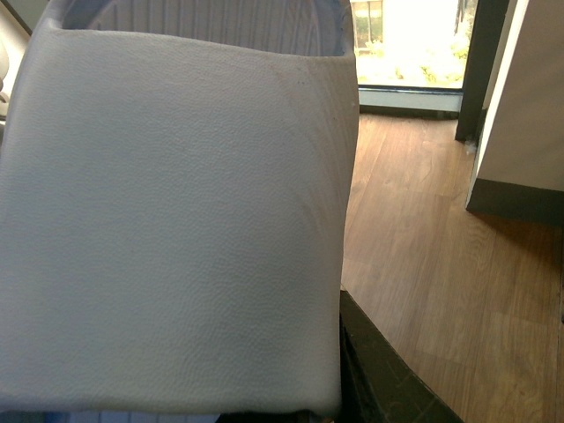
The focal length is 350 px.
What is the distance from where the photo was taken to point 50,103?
6.6 centimetres

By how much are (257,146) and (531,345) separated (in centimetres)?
67.6

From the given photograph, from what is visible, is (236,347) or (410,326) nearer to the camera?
(236,347)

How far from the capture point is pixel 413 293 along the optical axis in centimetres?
65.3

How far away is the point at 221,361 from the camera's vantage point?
6.1 cm

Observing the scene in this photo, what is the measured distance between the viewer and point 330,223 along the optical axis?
0.073m

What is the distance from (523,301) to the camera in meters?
0.603

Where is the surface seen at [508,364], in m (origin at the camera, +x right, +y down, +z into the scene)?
(0.358, 0.233, 0.548)

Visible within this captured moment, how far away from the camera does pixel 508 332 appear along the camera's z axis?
577 millimetres

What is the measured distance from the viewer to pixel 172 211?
0.062 meters

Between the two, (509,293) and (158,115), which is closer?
(158,115)

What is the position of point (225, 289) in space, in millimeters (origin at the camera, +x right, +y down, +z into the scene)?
(-10, 13, 62)

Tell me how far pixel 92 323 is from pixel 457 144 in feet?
3.092

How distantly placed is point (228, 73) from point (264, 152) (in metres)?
0.017

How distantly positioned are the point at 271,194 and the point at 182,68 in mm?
29

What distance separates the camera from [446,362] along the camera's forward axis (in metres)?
0.569

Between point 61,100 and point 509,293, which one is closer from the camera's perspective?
point 61,100

